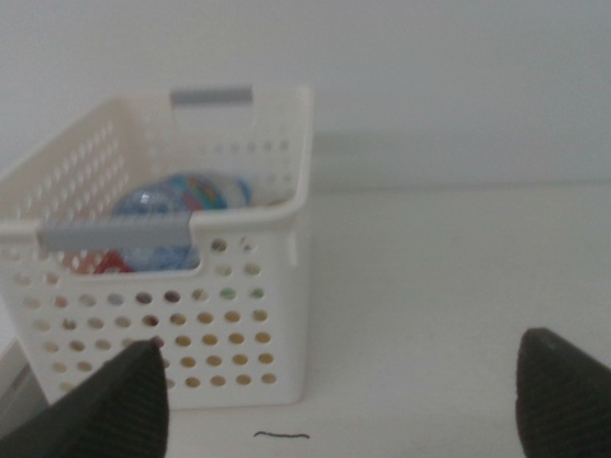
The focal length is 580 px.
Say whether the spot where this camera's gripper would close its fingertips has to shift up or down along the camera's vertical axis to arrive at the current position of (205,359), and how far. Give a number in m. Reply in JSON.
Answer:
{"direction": "down", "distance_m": 0.039}

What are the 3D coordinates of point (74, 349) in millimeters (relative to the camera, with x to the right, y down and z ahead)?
(-122, 64, 311)

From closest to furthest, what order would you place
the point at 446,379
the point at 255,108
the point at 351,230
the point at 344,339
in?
the point at 446,379
the point at 344,339
the point at 255,108
the point at 351,230

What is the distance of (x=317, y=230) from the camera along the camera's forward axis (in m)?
0.58

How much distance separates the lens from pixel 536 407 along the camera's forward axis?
0.11 metres

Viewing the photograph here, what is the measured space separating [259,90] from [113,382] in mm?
422

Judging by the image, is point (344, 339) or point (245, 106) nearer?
point (344, 339)

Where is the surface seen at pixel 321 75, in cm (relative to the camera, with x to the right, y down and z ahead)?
(1.6, -15.3, 57.6)

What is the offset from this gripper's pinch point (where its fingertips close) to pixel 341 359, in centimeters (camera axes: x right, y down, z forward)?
(1.8, 6.1, 28.6)

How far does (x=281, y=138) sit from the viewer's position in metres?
0.52

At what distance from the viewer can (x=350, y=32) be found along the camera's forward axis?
55.4 cm

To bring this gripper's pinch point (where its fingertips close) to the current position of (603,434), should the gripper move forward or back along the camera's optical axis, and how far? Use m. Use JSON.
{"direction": "back", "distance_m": 0.033}

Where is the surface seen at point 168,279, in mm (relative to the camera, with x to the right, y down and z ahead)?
(-66, 24, 281)

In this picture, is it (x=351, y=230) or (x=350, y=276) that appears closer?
(x=350, y=276)

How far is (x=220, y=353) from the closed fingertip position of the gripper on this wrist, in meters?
0.20

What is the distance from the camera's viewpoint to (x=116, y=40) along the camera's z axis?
0.57m

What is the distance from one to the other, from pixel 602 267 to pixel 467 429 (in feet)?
0.75

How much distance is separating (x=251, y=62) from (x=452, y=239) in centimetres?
26.2

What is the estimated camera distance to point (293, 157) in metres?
0.53

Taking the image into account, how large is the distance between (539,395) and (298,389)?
26.0cm

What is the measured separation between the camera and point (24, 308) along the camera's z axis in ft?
0.97

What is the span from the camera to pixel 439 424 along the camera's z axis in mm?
346

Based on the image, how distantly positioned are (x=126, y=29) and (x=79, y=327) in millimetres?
361

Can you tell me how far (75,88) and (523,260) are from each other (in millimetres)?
465

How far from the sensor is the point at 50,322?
0.30 meters

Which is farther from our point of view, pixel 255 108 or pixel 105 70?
pixel 105 70

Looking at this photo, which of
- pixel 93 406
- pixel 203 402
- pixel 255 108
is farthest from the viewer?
pixel 255 108
